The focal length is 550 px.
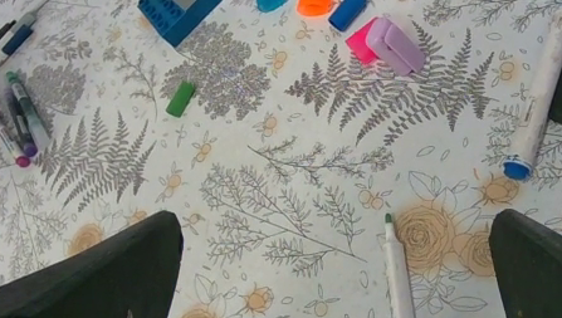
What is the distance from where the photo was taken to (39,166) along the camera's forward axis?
21.72 inches

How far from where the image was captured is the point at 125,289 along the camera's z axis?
0.114 meters

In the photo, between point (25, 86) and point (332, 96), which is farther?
point (25, 86)

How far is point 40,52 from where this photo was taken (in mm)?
638

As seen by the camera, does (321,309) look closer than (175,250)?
No

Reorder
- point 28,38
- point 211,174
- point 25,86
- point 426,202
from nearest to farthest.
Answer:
point 426,202 < point 211,174 < point 25,86 < point 28,38

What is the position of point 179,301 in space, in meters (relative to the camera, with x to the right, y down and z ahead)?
(-0.072, 0.103, 0.403)

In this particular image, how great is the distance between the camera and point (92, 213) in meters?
0.487

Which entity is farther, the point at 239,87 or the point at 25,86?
the point at 25,86

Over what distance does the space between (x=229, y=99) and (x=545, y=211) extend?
0.263m

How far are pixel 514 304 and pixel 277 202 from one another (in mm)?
273

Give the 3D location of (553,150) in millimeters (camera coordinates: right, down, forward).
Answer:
(160, -5, 304)

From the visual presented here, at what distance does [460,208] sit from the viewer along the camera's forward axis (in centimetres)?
32.0

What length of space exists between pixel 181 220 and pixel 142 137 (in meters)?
0.100

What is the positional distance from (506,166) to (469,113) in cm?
5.0

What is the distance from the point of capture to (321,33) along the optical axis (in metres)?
0.433

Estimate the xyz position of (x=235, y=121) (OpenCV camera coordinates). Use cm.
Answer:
(-3.5, -3.0, 44.3)

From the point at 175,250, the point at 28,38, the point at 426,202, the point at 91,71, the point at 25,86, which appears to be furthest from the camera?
the point at 28,38

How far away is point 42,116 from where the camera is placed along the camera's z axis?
1.917 ft

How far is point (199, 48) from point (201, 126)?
84mm

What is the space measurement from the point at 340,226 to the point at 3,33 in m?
0.530

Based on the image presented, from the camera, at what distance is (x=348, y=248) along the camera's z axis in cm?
34.8

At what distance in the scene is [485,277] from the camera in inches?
11.70
